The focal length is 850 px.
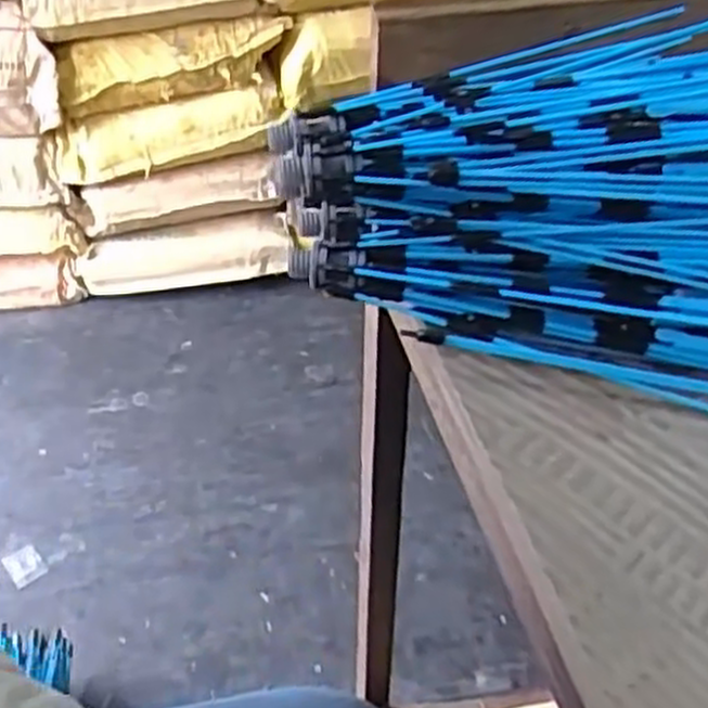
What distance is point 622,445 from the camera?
36.2cm

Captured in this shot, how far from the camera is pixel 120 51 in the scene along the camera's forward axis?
1.33m

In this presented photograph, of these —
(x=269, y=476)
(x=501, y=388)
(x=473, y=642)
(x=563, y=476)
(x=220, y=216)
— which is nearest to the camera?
(x=563, y=476)

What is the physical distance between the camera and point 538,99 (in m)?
0.40

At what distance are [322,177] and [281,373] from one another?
43.68 inches

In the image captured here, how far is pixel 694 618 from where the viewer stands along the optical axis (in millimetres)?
308

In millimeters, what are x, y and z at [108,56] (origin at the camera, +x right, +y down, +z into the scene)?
(-407, -494, 1328)

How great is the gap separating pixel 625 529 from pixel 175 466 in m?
1.06

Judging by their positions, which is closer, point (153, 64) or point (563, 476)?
point (563, 476)

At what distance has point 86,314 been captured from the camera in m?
1.53

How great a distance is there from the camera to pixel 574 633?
0.992ft

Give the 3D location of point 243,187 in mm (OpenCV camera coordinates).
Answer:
(-200, -301, 1500)

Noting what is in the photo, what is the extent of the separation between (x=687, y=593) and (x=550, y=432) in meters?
0.07

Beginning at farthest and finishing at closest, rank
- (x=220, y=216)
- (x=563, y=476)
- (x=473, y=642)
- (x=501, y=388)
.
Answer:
(x=220, y=216), (x=473, y=642), (x=501, y=388), (x=563, y=476)

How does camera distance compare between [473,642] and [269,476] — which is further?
[269,476]

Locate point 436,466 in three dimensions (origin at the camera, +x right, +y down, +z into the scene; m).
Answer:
(0.116, 0.162, 1.322)

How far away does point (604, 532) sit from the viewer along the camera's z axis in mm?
329

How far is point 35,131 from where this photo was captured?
1363 millimetres

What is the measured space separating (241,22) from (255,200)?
0.32 metres

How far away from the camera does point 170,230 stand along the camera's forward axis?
1.52 metres

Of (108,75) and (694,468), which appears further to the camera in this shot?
(108,75)

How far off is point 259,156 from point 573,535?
1.25m

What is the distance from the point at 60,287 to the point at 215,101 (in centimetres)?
45.6
